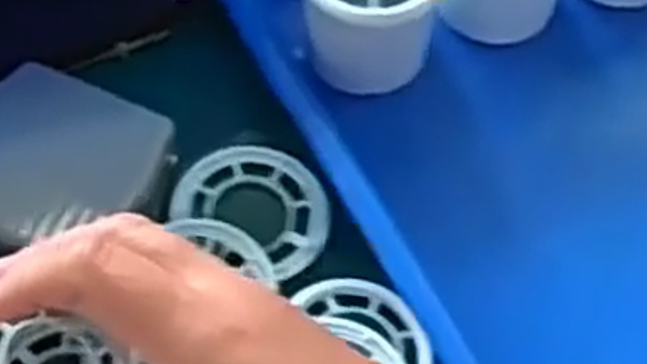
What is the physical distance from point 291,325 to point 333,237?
0.11 metres

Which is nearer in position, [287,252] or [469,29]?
[287,252]

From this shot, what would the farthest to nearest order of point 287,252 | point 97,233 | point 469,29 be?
point 469,29 → point 287,252 → point 97,233

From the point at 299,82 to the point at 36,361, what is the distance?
0.14m

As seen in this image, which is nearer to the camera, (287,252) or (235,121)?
(287,252)

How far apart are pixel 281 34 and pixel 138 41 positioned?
0.06 meters

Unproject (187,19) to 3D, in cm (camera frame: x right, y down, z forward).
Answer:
(-5.8, -6.9, 51.9)

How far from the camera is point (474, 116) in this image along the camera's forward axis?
0.51 metres

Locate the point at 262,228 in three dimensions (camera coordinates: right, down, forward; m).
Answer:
(-0.023, 0.017, 0.466)

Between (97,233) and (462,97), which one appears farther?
(462,97)

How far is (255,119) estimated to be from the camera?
519mm

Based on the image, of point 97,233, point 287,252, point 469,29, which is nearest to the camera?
point 97,233

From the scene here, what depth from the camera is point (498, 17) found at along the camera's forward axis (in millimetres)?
511

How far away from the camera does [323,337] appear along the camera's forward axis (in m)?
0.36

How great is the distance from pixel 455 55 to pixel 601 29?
0.07 metres

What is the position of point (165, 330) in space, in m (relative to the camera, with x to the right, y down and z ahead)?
(-0.043, 0.040, 0.337)

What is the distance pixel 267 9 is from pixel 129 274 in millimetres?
184

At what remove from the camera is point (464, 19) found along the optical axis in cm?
50.8

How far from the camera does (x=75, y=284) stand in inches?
13.48

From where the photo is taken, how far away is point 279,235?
46.4 centimetres

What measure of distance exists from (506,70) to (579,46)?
36 mm

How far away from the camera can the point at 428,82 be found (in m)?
0.51

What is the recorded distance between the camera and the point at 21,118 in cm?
45.4
